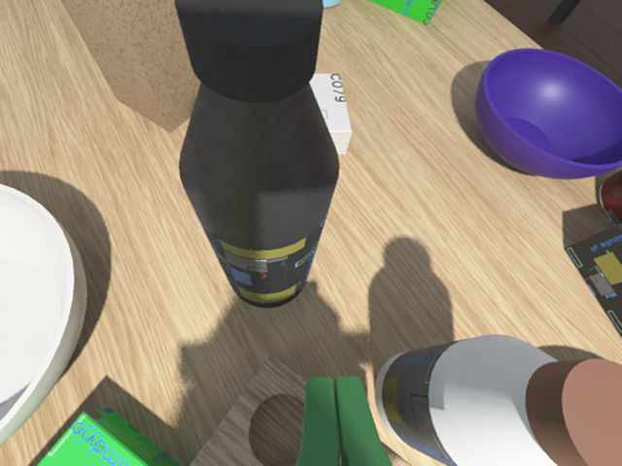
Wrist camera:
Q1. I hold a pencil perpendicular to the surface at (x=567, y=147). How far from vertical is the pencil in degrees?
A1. 36 deg.

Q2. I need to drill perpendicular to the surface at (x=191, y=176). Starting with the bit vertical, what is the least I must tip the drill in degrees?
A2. 66 deg.

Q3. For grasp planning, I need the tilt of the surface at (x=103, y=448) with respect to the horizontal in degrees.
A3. 0 deg.

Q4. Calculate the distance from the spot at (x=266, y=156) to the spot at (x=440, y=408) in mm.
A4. 107 mm.

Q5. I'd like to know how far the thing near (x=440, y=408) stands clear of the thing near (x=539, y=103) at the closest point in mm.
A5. 157 mm.

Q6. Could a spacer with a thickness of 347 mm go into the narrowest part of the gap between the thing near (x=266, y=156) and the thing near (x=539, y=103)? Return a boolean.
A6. False

